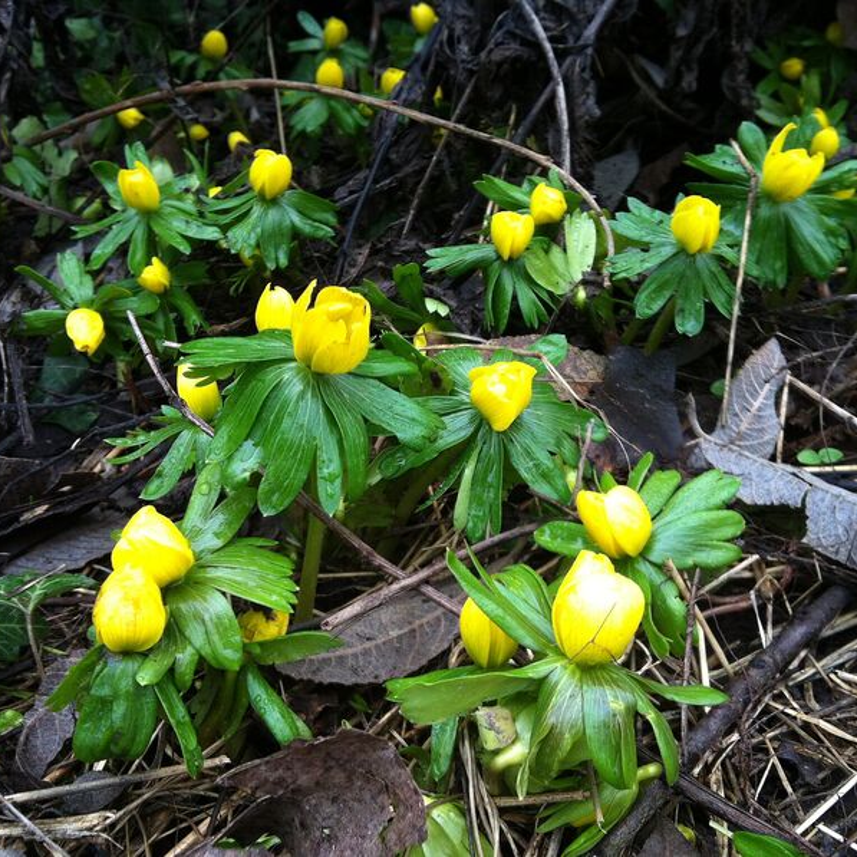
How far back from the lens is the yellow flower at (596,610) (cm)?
26.8 centimeters or so.
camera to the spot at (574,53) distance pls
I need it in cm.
It's roughly 44.4 centimeters from the lens.
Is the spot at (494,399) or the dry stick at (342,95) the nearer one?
Looks like the spot at (494,399).
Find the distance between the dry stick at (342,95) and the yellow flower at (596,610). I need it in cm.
The distance is about 25.5 centimeters.
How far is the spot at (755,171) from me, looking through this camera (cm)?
Somewhere near 39.1 centimeters.
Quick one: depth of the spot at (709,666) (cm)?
34.0 centimeters.
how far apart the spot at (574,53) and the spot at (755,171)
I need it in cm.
About 9.2 centimeters, straight-line.
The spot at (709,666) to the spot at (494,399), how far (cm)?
They're about 10.1 centimeters apart.
